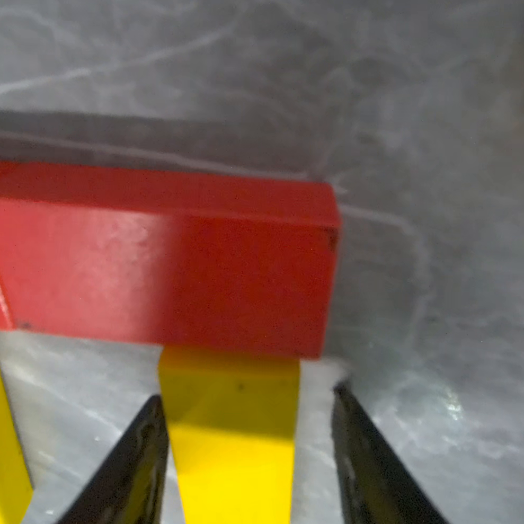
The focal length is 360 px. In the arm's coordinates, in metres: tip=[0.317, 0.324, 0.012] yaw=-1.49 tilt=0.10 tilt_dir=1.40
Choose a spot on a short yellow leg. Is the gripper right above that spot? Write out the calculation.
Short yellow leg: at (232, 431)
Going straight down, the gripper lands at: (236, 417)
Error right in the image ~ 0.000 m
Error up in the image ~ 0.010 m, ignoring height (the point only appears below the landing spot because of the viewpoint)
Image right, in the arm's axes = (cos(yaw), sin(yaw)) = (cos(-1.49), sin(-1.49)) = (0.081, -0.997)
Image up, in the arm's axes = (-sin(yaw), cos(yaw)) = (0.997, 0.081)
Move = error right * image right + error up * image up = 0.000 * (0.081, -0.997) + 0.010 * (0.997, 0.081) = (0.010, 0.001) m
Goal = tip + move = (0.317, 0.324) + (0.010, 0.001) = (0.327, 0.325) m
Length of the move = sqrt(0.010**2 + 0.001**2) = 0.010 m
Lined up (within 0.02 m)? 0.010 < 0.02, so yes
